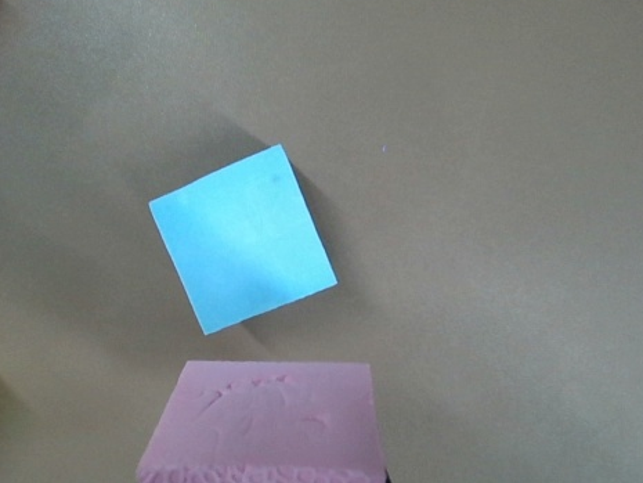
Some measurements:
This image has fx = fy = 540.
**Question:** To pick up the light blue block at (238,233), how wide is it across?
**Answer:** around 0.059 m

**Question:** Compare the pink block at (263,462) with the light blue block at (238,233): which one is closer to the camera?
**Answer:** the pink block

